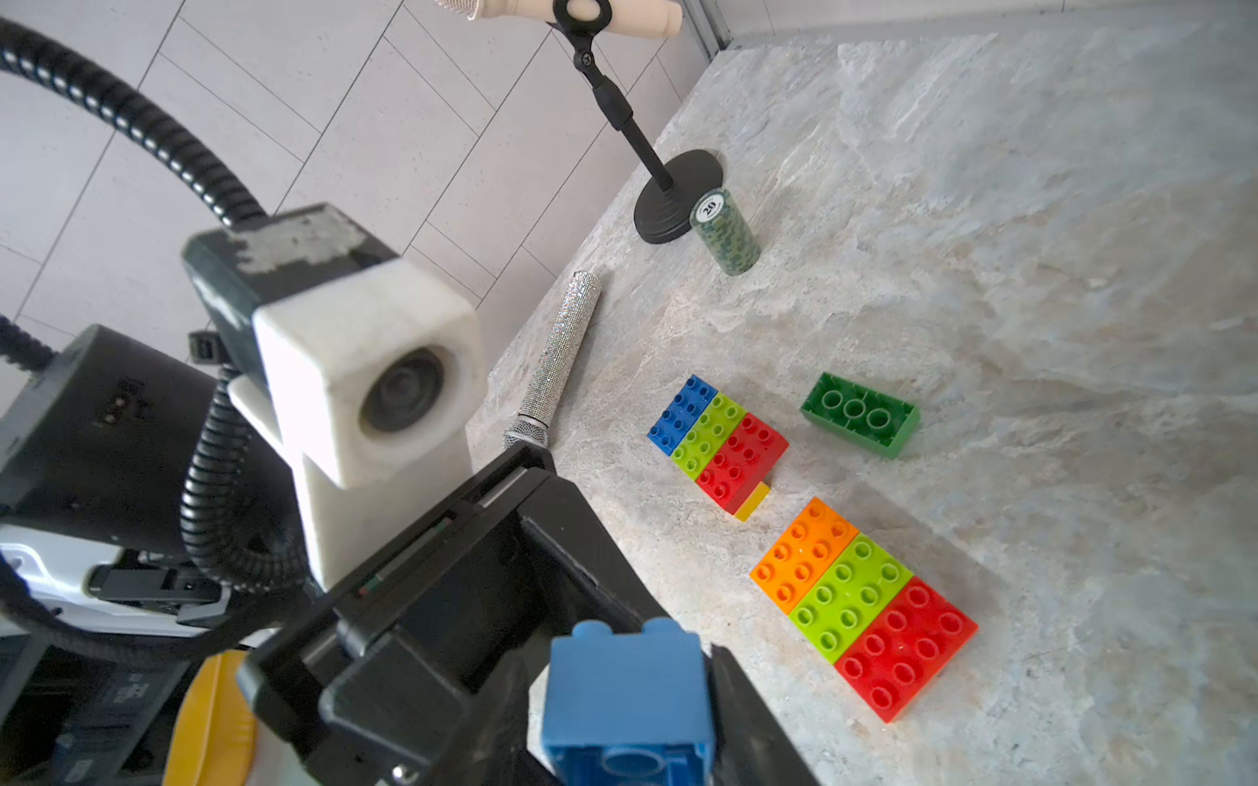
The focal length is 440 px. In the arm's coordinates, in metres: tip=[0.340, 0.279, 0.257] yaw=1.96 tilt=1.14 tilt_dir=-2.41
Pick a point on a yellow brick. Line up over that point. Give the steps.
Yellow brick: pixel (751, 502)
Where the gripper would land: (612, 667)
Error right in the picture ≈ -0.038 m, after correcting for the viewing angle (in raw pixels, the point is right of the landing spot)
Error up in the picture ≈ 0.120 m
Picture right, in the arm's axes = (cos(yaw), sin(yaw)) = (cos(1.96), sin(1.96)) = (-0.379, 0.925)
Picture up, in the arm's axes = (-sin(yaw), cos(yaw)) = (-0.925, -0.379)
Move = error right · picture right + error up · picture up = -0.038 · (-0.379, 0.925) + 0.120 · (-0.925, -0.379) = (-0.097, -0.081) m
Goal = tip + move = (0.340, 0.279) + (-0.097, -0.081) = (0.243, 0.198) m
Length of the move = √((-0.097)² + (-0.081)²) = 0.126 m
Lined up before the move (within 0.02 m)? 0.126 ≥ 0.02, so no
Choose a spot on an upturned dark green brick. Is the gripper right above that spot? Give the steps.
Upturned dark green brick: pixel (859, 414)
Where the gripper would land: (612, 667)
Error right in the picture ≈ 0.049 m
Error up in the picture ≈ 0.157 m
Picture right, in the arm's axes = (cos(yaw), sin(yaw)) = (cos(1.96), sin(1.96)) = (-0.379, 0.925)
Picture up, in the arm's axes = (-sin(yaw), cos(yaw)) = (-0.925, -0.379)
Move = error right · picture right + error up · picture up = 0.049 · (-0.379, 0.925) + 0.157 · (-0.925, -0.379) = (-0.164, -0.014) m
Goal = tip + move = (0.340, 0.279) + (-0.164, -0.014) = (0.176, 0.265) m
Length of the move = √((-0.164)² + (-0.014)²) = 0.165 m
Lined up (within 0.02 m)? 0.165 ≥ 0.02, so no
